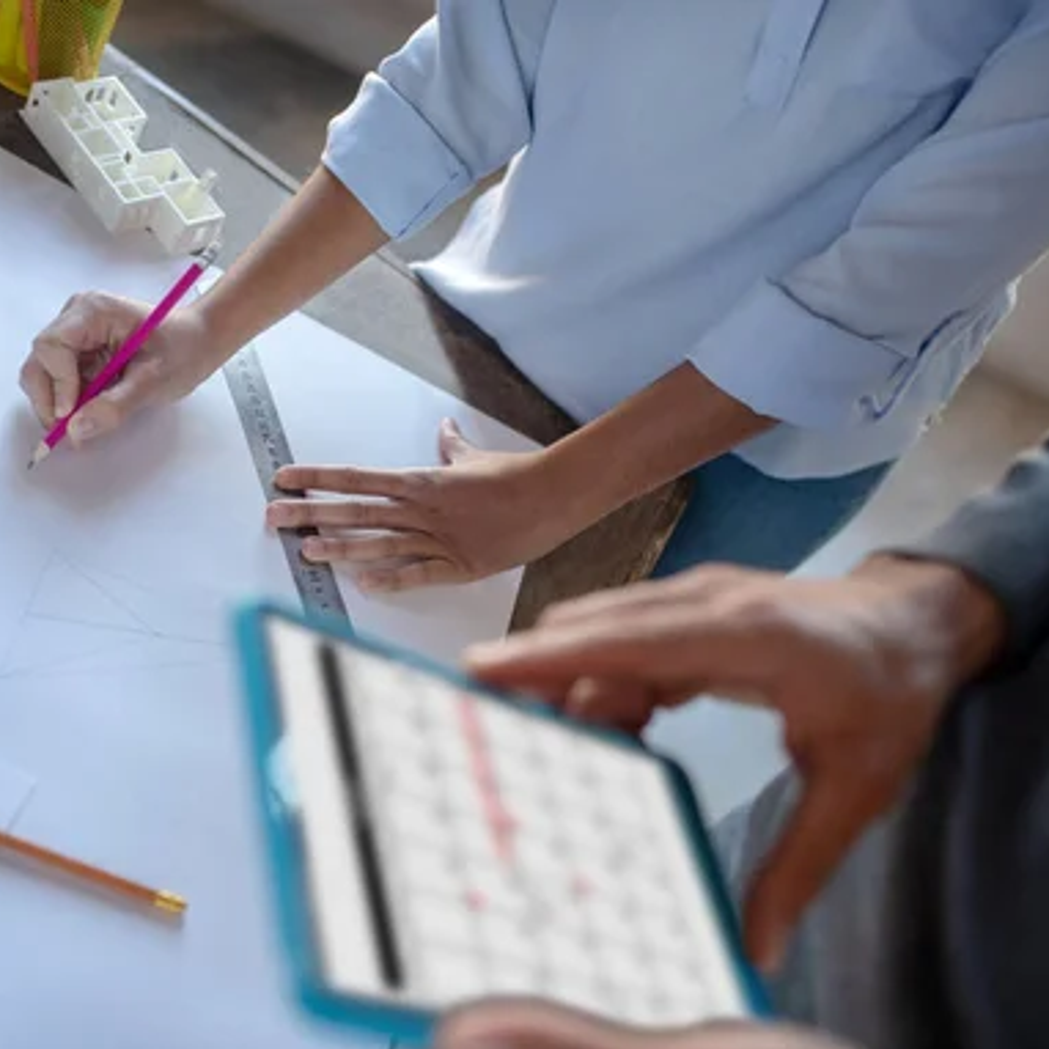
How far apart are the shirt cuff at (797, 363) and the metal ruler at (267, 468) in real space, point to point?
(A) 0.50 m
(B) 0.31 m
B
Which of the metal ruler and the spot at pixel (844, 641) is at the greater distance from the camera?
(A) the spot at pixel (844, 641)
(B) the metal ruler
B
If I drew a straight line from the spot at pixel (844, 641) to the pink pencil at (127, 350), how long would it be?
(A) 0.25 m
(B) 0.49 m
(C) 0.13 m
(D) 0.95 m
B
How far does the camera sit from the shirt cuff at (797, 363)?
(A) 1.23 m
(B) 5.09 m
(C) 2.50 m
(D) 10.38 m
A
What distance is there between the spot at pixel (174, 503) and the spot at pixel (155, 380)?
(A) 0.15 m
(B) 0.30 m
(C) 0.08 m
C
